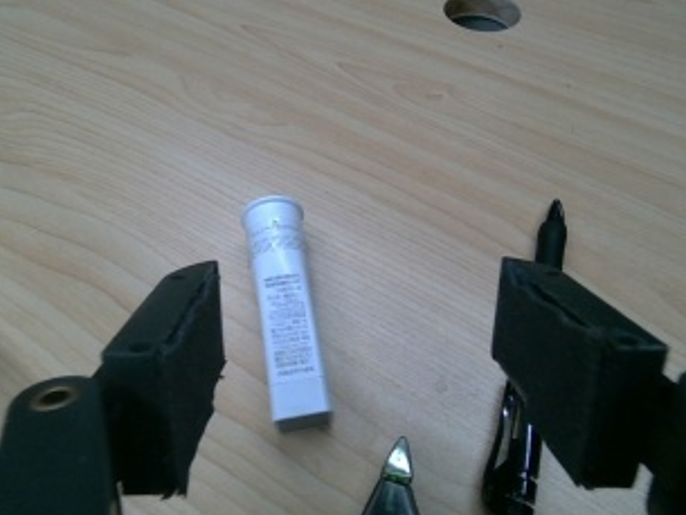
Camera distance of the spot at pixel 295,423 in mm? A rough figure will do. 160
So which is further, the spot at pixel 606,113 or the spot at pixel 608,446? spot at pixel 606,113
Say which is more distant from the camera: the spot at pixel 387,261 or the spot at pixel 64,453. spot at pixel 387,261
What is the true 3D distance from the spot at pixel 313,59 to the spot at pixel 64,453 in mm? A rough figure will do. 278
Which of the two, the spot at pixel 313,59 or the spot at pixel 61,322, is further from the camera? spot at pixel 313,59
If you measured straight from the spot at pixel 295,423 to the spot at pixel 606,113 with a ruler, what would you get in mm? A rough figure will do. 233
